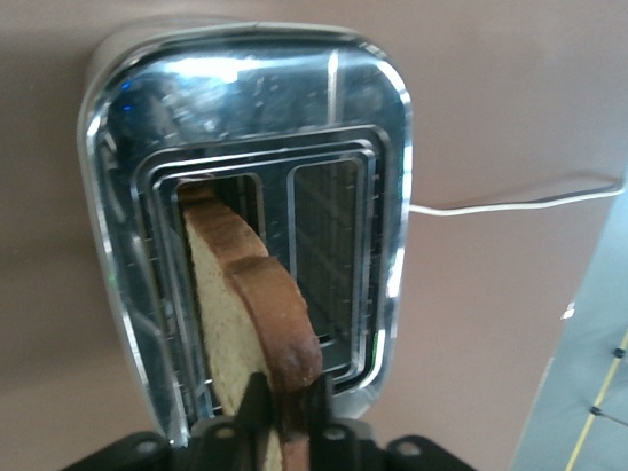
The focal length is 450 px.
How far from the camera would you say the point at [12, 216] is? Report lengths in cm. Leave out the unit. 33.0
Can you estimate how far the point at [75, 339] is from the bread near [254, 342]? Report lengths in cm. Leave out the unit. 30.8
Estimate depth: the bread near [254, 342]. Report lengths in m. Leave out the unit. 0.153
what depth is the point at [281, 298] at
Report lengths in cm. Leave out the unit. 15.6
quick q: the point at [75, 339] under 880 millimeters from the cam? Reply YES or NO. YES
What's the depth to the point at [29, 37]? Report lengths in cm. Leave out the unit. 29.1
